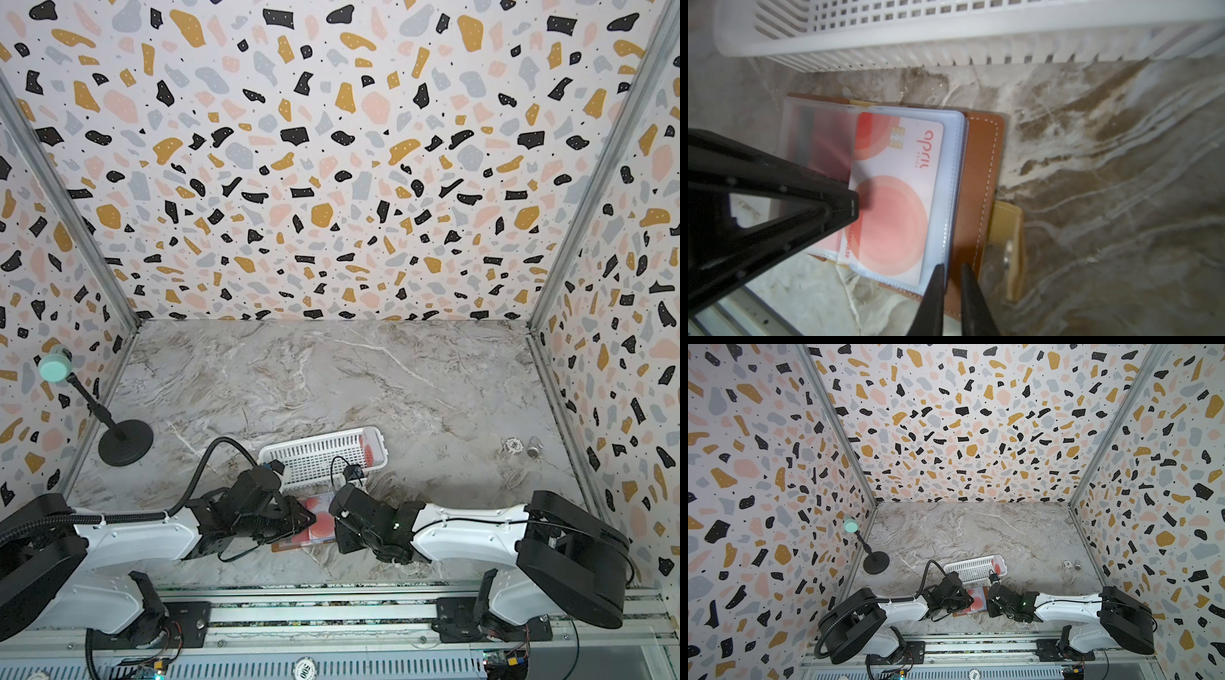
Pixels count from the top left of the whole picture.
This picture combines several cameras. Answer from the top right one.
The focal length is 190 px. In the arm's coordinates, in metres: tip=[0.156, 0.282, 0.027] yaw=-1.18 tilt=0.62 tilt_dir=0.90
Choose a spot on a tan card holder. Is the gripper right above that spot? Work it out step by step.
Tan card holder: pixel (980, 174)
Going straight down, the gripper lands at: (954, 268)
Offset right in the picture ≈ 0.016 m
Offset up in the picture ≈ 0.046 m
Picture right, in the arm's axes = (cos(yaw), sin(yaw)) = (cos(-1.18), sin(-1.18)) = (0.381, -0.925)
Picture up, in the arm's axes = (-sin(yaw), cos(yaw)) = (0.925, 0.381)
Move = offset right × picture right + offset up × picture up = 0.016 × (0.381, -0.925) + 0.046 × (0.925, 0.381) = (0.049, 0.003) m
Target = tip + move = (0.156, 0.282) + (0.049, 0.003) = (0.205, 0.285) m
Length of the move = √(0.049² + 0.003²) = 0.049 m
Lined up (within 0.02 m)? 0.049 ≥ 0.02, so no
